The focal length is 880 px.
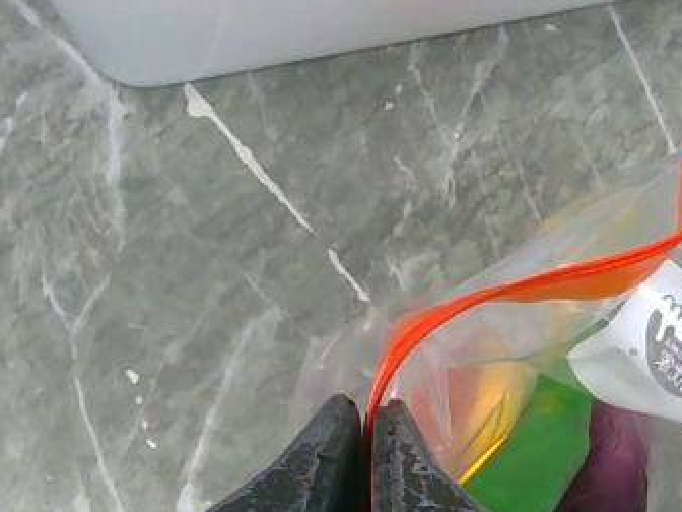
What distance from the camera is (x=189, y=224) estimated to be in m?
0.406

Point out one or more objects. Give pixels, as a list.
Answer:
- bag (680, 409)

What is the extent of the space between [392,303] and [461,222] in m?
0.051

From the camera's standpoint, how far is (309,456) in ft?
0.366

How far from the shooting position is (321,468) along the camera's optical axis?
0.353 ft

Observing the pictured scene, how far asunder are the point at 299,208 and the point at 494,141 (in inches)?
3.85

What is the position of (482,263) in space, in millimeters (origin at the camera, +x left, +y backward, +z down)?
(-64, -393, 4)

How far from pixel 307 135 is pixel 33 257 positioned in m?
0.136

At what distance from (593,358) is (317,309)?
183mm

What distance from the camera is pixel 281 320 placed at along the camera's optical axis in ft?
1.267

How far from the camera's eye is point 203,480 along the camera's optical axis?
36.0cm

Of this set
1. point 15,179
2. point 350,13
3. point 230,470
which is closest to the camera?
point 230,470

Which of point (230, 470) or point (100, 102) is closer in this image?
point (230, 470)

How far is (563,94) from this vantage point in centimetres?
42.6

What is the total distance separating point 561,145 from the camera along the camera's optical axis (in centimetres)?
41.5

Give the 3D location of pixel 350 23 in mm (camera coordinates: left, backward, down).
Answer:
(-5, -402, -104)

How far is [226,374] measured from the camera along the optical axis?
1.237 feet

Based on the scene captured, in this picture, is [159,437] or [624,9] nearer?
[159,437]
